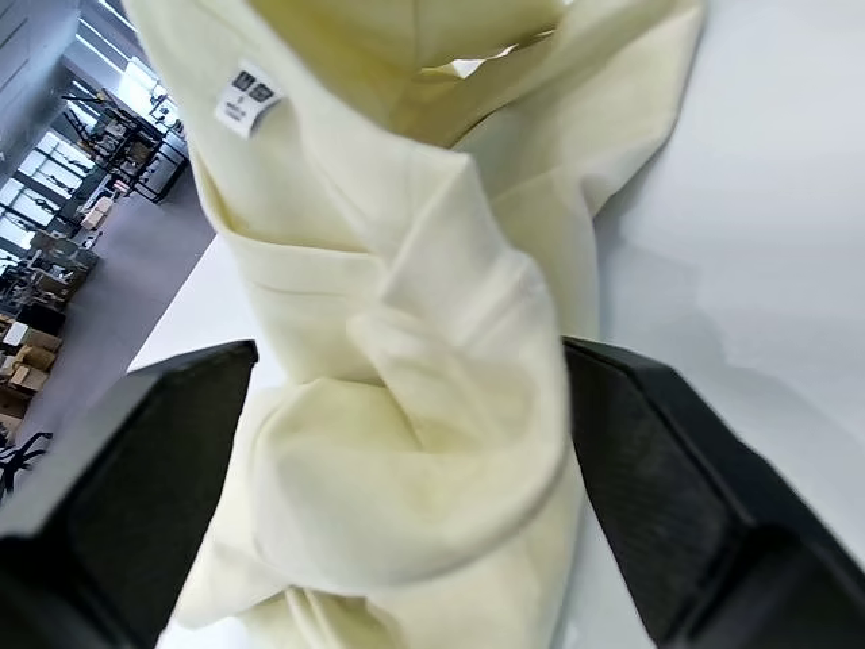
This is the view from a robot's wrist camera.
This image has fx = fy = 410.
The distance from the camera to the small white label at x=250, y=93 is 9.2 centimetres.
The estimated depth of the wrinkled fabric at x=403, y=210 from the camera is 8.1 centimetres.
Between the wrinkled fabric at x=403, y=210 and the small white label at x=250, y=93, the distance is 4.7 centimetres.
